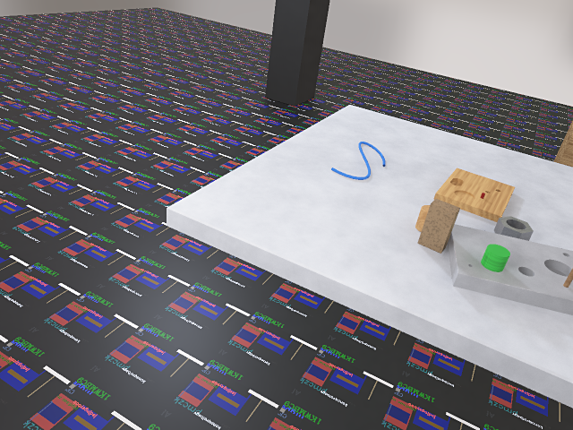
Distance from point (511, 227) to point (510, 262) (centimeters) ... 8
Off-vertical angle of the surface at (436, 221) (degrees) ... 0
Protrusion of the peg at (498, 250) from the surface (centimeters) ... 2
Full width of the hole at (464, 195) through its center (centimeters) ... 3
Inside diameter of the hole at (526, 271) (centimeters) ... 2
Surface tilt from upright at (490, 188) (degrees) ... 89
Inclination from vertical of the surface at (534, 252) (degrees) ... 90
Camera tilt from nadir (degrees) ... 60
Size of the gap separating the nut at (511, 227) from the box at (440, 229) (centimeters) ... 9
